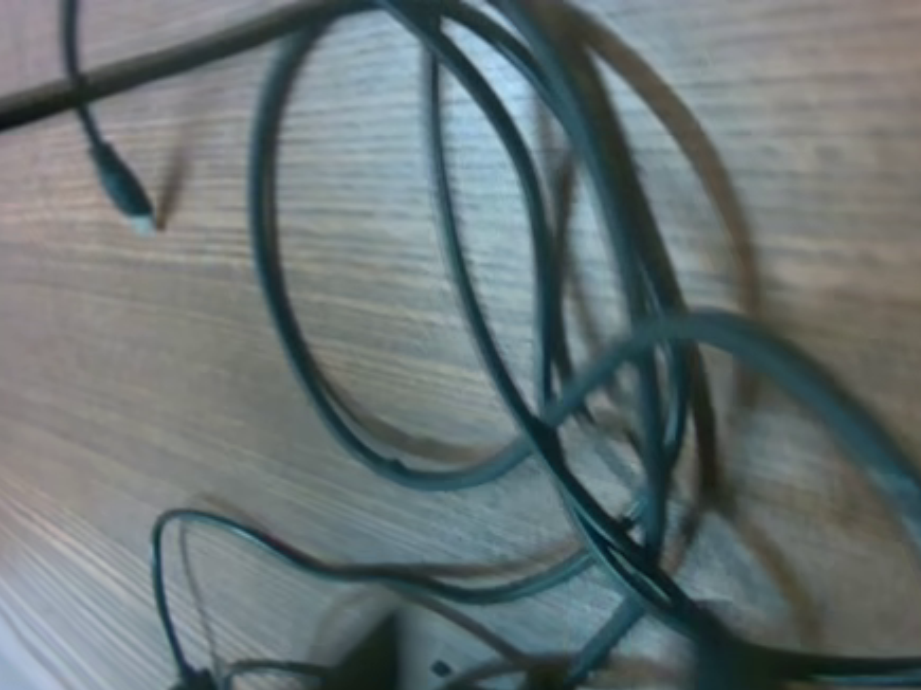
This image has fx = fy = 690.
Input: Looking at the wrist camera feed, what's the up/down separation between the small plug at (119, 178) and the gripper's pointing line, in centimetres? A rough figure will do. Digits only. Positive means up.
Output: +4
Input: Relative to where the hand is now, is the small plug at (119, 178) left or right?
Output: left
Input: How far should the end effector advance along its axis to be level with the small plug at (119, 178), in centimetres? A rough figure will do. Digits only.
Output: 14
